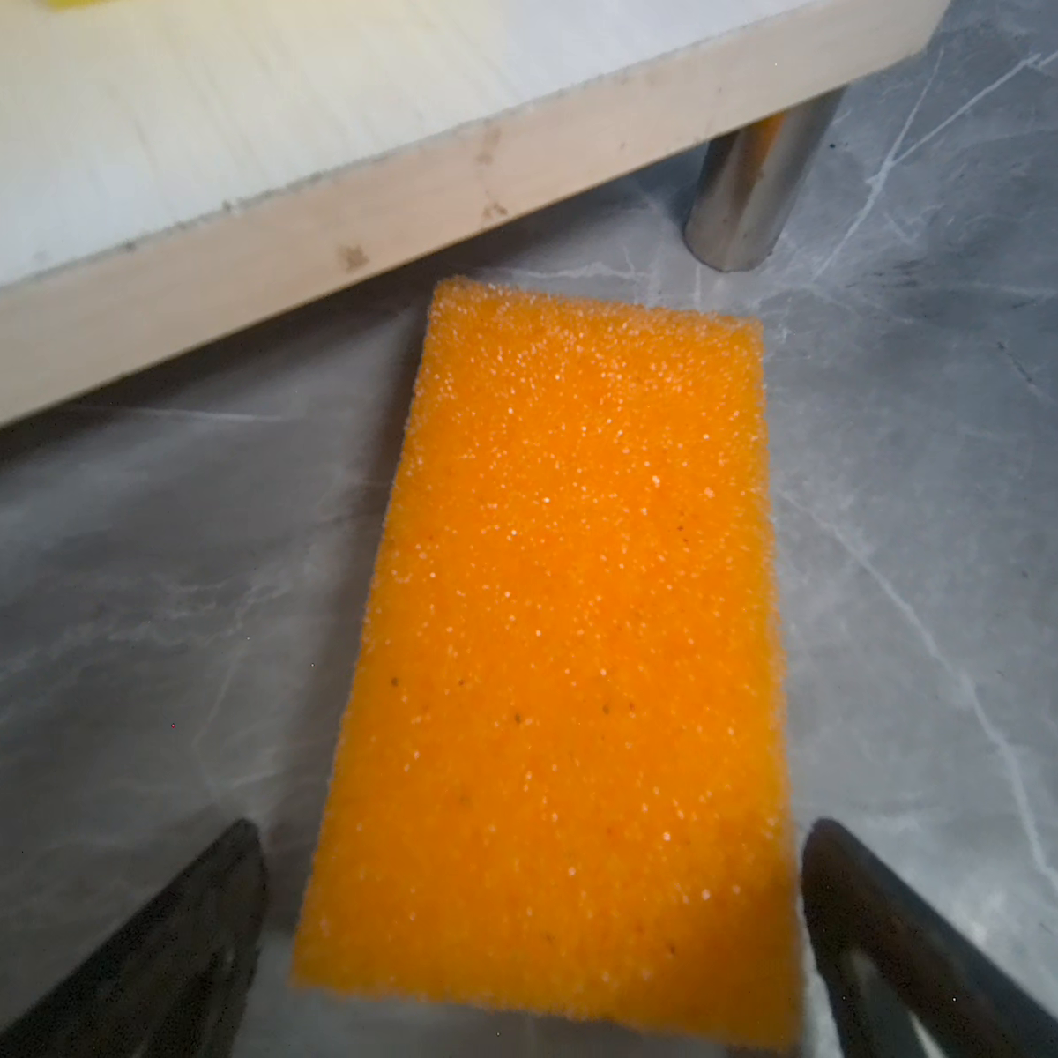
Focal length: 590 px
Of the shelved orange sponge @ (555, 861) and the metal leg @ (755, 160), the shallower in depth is the shelved orange sponge.
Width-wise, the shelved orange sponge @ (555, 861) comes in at 3 inches.
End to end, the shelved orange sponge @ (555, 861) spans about 4 inches.
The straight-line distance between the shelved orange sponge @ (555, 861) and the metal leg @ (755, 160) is 5 inches.
